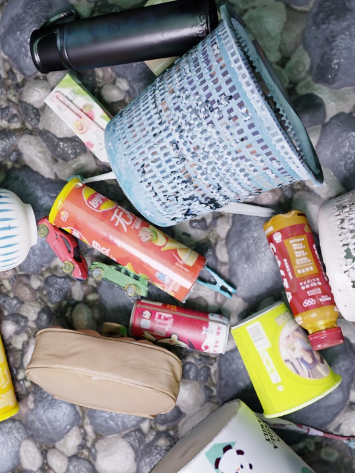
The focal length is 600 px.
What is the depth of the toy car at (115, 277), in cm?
84.4
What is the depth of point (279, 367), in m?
0.73
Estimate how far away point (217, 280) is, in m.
0.83
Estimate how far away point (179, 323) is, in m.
0.80
